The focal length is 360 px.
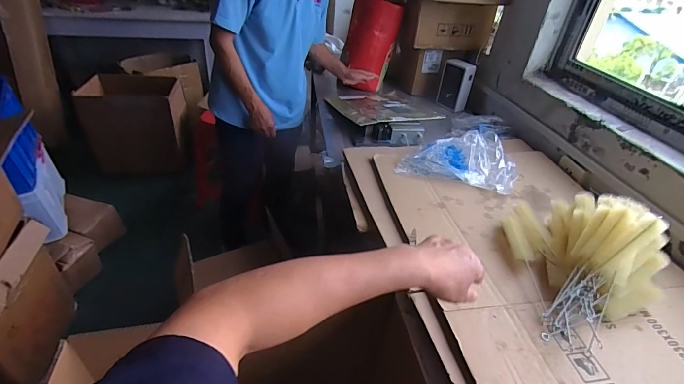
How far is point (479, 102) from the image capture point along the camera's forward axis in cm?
144.9

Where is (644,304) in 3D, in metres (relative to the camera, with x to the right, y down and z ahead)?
(0.526, 0.195, 0.632)

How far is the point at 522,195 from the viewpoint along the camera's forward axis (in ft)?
3.068

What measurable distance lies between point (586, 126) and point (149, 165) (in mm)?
1942

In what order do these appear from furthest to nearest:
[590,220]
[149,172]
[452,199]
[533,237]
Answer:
[149,172] > [452,199] > [533,237] > [590,220]

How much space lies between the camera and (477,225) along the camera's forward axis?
80.3 cm

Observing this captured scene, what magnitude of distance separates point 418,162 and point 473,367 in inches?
22.14

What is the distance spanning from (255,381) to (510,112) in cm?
117.0

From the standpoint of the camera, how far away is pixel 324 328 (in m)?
1.012

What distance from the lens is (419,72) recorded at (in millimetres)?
1524

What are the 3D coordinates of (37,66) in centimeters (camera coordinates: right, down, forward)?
(-182.2, -75.3, 217.8)

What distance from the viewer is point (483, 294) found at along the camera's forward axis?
0.639 m

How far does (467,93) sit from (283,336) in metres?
1.312

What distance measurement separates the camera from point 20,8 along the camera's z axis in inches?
82.30

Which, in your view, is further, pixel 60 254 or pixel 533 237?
pixel 60 254

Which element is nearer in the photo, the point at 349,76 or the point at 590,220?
the point at 590,220

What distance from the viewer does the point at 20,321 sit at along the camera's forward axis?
107.4 cm

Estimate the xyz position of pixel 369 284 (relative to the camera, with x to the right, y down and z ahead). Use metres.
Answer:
(0.030, 0.101, 0.398)

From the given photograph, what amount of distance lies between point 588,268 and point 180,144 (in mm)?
1995

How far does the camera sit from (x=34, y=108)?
223.3cm

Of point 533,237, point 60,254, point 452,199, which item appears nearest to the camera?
point 533,237

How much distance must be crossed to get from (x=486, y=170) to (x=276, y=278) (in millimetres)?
760

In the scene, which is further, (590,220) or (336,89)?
(336,89)
